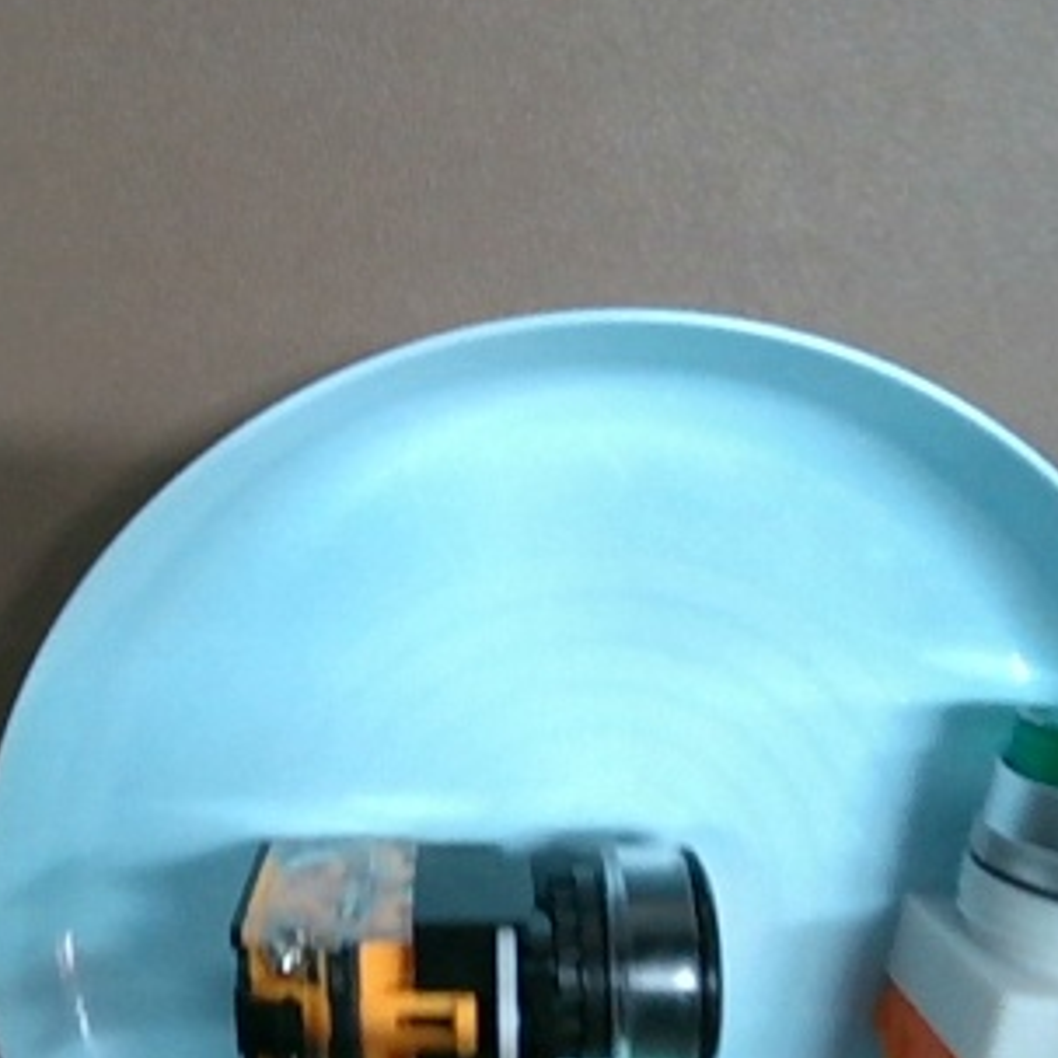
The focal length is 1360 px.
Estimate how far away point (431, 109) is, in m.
0.186
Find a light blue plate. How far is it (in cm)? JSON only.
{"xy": [700, 581], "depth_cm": 20.1}
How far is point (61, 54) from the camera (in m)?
0.185
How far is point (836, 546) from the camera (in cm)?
19.9
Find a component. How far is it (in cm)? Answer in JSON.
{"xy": [427, 975], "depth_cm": 18.2}
